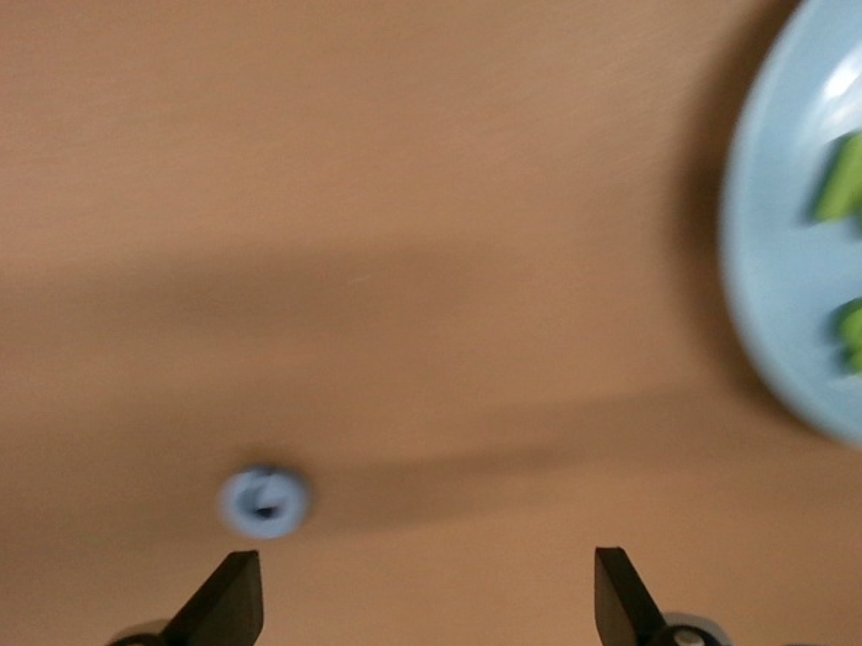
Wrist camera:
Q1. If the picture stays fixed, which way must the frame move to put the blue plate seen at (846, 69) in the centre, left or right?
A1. Right.

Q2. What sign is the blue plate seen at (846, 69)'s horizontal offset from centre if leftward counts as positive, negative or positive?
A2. Negative.

